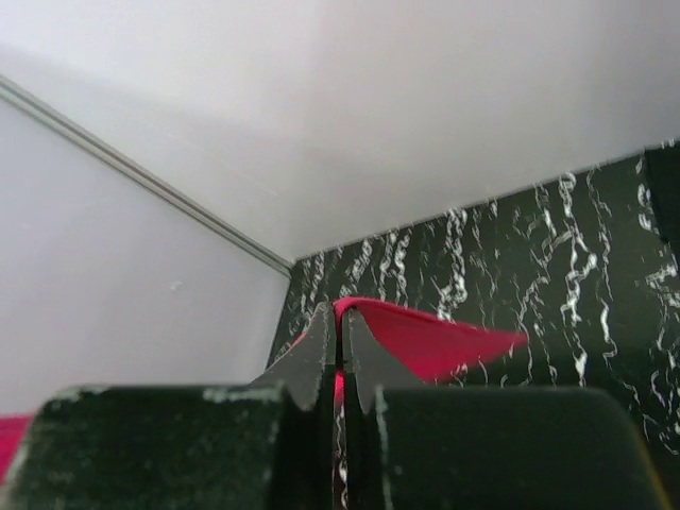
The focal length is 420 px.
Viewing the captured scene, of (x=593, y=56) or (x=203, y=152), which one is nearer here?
(x=593, y=56)

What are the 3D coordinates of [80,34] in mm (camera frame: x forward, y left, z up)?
(647, 415, 354)

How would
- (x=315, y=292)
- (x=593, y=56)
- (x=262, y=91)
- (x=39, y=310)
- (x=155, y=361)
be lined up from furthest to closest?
(x=315, y=292) → (x=155, y=361) → (x=39, y=310) → (x=262, y=91) → (x=593, y=56)

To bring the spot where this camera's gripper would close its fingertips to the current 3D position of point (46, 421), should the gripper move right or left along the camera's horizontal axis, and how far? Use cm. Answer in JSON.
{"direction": "left", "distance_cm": 2.2}

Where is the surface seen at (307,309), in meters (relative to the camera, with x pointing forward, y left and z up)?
(1.044, 0.092, -0.125)

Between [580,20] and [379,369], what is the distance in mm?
603

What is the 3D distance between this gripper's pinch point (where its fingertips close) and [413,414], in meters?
0.117

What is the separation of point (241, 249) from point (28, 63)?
57.9cm

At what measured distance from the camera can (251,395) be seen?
0.034 meters

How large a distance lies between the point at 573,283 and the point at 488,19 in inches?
15.57

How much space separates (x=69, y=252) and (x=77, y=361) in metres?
0.214

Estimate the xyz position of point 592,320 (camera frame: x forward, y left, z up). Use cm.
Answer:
(58.8, -35.4, -8.7)

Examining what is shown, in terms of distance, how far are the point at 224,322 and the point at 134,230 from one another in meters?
0.304

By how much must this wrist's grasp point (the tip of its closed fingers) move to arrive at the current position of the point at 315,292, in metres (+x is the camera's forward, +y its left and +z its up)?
(0.910, 0.072, -0.065)

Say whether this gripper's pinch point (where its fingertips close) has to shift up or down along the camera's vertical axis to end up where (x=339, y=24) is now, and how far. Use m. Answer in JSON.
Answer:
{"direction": "up", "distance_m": 0.341}

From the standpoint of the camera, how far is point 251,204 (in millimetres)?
984

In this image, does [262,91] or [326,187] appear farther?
[326,187]

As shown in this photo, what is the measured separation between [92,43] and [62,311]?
484 mm

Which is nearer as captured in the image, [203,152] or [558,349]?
[558,349]

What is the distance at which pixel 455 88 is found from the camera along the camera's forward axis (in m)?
0.624

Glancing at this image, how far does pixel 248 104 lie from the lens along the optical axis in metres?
0.717

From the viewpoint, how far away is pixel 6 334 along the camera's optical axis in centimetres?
71.8

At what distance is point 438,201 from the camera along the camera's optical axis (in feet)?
2.837

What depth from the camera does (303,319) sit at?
1.037 m

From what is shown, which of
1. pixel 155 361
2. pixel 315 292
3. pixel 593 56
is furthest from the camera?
pixel 315 292

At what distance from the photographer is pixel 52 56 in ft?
2.276

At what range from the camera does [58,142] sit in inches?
32.66
